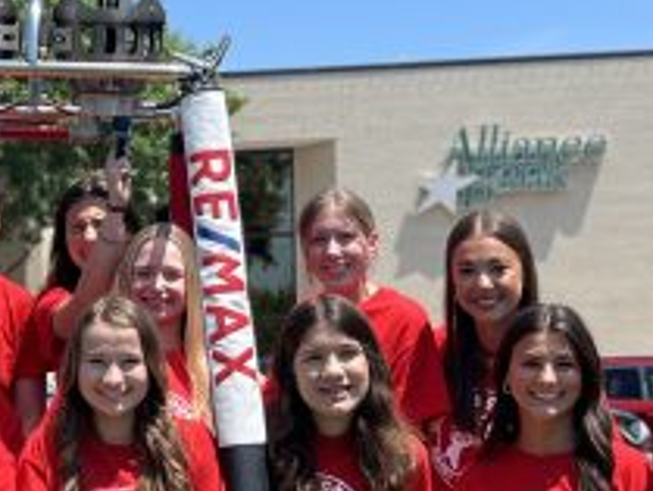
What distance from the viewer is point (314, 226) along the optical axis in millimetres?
4979

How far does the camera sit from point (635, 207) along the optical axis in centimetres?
3615

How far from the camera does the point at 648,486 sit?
154 inches

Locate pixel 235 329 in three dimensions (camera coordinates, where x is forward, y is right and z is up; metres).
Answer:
(4.06, -0.19, -0.18)

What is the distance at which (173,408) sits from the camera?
4.33 m

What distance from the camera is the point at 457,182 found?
36.1m

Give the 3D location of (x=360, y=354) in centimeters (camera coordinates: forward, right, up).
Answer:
(417, 7, -24)

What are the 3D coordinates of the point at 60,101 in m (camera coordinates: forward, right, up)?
(4.37, -0.62, 0.33)

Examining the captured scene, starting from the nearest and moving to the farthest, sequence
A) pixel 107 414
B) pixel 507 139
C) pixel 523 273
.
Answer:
pixel 107 414 < pixel 523 273 < pixel 507 139

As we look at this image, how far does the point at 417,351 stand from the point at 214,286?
3.24 feet

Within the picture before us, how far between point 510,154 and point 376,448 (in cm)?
3239

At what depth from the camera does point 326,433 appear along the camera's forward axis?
424cm

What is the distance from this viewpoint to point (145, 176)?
23.8 meters

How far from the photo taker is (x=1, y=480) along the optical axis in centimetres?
386

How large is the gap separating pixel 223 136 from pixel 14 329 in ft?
3.53

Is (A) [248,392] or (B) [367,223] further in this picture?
(B) [367,223]

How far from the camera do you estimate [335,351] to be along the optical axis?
163 inches

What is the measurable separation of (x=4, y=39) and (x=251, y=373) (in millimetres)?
905

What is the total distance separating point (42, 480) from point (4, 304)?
1130mm

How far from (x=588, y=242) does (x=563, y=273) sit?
2.56 ft

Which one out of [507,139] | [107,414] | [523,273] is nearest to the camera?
[107,414]

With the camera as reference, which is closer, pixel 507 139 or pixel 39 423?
pixel 39 423
